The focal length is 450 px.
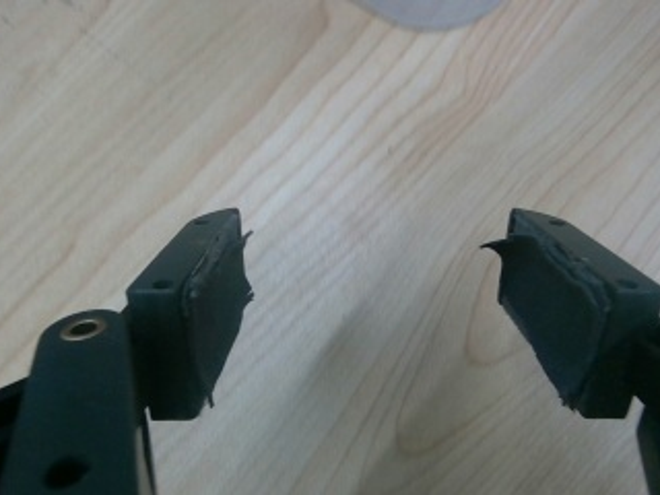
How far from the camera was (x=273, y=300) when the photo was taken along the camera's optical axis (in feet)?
0.453

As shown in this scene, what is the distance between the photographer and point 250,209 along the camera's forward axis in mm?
151

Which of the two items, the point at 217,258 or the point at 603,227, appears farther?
the point at 603,227

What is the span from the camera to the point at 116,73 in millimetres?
191

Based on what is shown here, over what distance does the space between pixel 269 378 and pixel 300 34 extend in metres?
0.129

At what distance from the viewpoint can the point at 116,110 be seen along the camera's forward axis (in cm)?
18.3

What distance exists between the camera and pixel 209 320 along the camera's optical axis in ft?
0.272

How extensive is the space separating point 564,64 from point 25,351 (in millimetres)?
203

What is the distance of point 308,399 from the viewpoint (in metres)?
0.125

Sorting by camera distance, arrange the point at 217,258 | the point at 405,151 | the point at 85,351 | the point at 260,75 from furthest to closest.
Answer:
the point at 260,75 > the point at 405,151 > the point at 217,258 > the point at 85,351

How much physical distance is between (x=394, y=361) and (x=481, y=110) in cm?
8.5

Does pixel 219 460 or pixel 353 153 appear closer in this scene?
pixel 219 460

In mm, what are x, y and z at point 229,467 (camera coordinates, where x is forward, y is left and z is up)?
(124, 28, -61)

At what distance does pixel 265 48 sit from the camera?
0.176m

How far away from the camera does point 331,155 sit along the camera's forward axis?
0.152 m

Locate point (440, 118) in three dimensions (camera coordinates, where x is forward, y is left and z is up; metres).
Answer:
(0.147, -0.037, 0.043)

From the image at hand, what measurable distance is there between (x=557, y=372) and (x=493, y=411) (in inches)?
1.41
